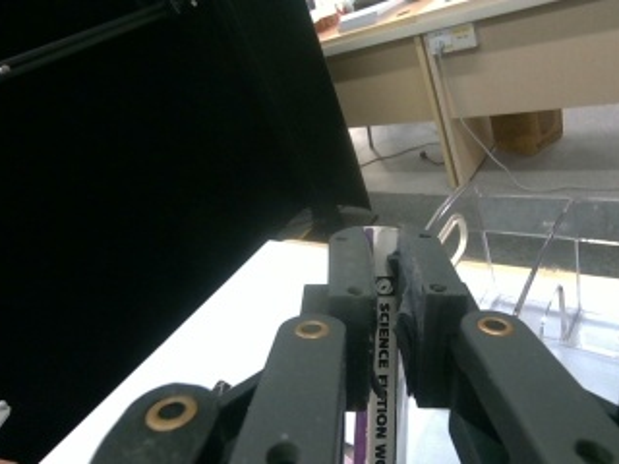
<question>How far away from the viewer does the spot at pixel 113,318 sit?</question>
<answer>It's roughly 1.337 m from the lens.</answer>
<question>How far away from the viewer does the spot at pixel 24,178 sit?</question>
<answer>It's roughly 1.133 m from the lens.</answer>
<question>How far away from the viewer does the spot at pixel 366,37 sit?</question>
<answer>It's roughly 1.591 m from the lens.</answer>
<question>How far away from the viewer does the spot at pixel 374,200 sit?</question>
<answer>It's roughly 2.007 m from the lens.</answer>
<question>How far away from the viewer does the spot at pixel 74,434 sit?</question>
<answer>It's roughly 0.507 m from the lens.</answer>
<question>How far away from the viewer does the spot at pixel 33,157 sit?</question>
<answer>It's roughly 1.141 m from the lens.</answer>
